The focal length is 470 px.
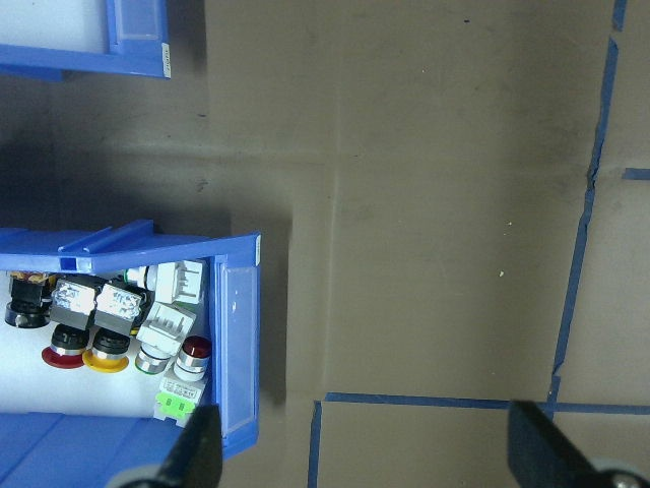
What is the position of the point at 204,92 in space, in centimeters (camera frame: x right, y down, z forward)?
(-10.6, -12.9, 40.1)

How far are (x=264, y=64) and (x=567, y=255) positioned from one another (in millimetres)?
322

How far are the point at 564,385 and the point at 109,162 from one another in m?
0.48

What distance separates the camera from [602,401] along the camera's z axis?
1.562ft

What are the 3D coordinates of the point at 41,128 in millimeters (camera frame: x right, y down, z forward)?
(-252, -100, 409)

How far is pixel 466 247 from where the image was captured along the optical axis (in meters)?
0.43

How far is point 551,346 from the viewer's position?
46.1 centimetres

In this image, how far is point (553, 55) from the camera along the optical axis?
0.39 meters

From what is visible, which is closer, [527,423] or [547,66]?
[527,423]

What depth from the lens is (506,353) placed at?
463mm

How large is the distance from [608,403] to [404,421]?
0.683 feet

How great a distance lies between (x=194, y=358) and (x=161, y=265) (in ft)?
0.28

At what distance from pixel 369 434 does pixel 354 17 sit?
1.303 feet

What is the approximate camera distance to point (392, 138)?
410 millimetres

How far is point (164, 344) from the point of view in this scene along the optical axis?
40.1 centimetres

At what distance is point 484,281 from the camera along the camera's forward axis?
444 millimetres

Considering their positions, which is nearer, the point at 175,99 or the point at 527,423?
the point at 527,423

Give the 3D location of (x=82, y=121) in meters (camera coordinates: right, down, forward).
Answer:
(-0.214, -0.106, 0.407)

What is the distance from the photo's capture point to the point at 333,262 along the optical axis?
1.441 feet

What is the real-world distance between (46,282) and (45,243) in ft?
0.18
